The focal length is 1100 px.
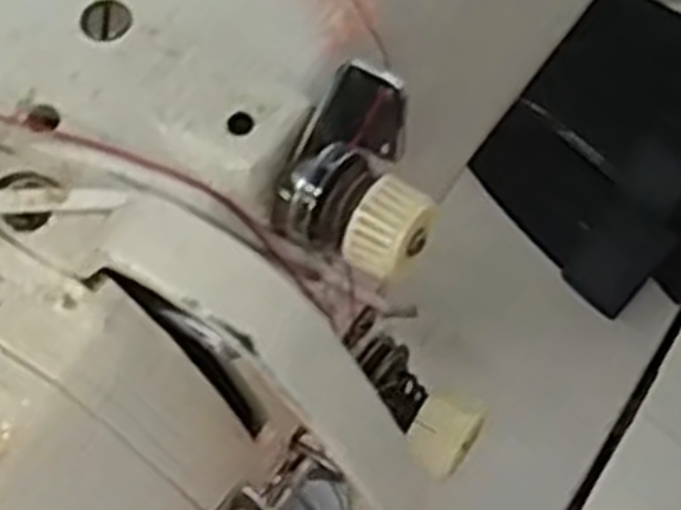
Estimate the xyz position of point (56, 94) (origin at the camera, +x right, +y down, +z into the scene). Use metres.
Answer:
(-0.041, -0.023, 0.165)

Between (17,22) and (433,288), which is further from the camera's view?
(433,288)

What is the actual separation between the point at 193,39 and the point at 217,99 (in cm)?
1.1

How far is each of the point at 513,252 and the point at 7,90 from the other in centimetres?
25.1

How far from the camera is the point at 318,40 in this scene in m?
0.171

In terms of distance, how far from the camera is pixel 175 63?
16.6cm

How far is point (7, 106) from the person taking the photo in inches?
6.49

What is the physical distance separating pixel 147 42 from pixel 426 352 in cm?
23.4

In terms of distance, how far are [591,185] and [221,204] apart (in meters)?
0.247

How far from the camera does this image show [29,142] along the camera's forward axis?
6.28 inches

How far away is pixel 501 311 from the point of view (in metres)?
0.383

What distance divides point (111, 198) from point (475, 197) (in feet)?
0.853

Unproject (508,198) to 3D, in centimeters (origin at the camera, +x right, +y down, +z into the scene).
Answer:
(6.1, -2.0, 39.8)

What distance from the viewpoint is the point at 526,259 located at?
38.8cm

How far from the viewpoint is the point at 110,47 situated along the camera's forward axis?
0.168 meters

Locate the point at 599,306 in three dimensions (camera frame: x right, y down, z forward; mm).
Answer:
(89, 18, 370)

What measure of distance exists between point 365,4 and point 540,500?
218 mm

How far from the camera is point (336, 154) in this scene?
0.540 feet

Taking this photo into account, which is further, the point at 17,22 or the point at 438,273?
the point at 438,273

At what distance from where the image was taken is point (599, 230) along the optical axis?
1.241 ft
